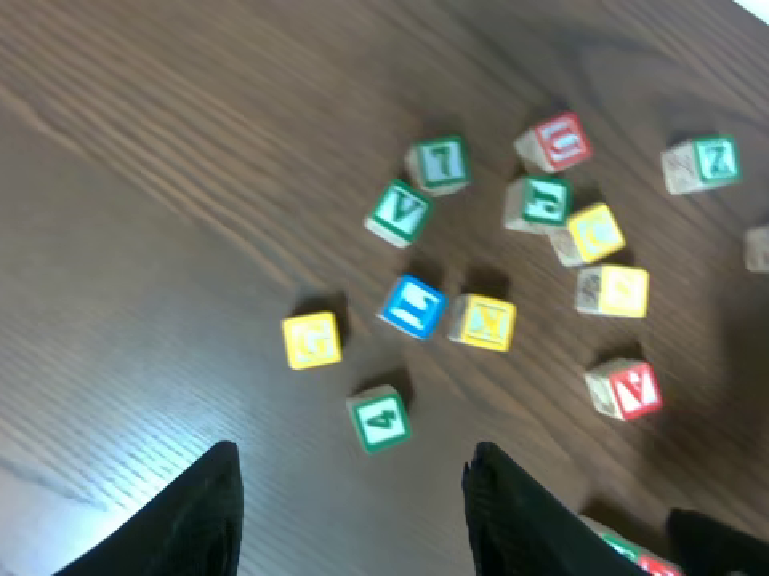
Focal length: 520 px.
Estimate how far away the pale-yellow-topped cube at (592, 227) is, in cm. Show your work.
Actual span ≈ 3.1 cm
Edge pixels: (584, 210), (605, 255)
Apparent span = √((605 - 584)² + (255 - 210)²) = 50 px
Depth = focal length · actual span / apparent span = 520 · 3.1 / 50 = 32.2 cm
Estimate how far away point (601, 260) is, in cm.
35.9
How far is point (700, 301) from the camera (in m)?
0.364
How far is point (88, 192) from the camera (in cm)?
33.4
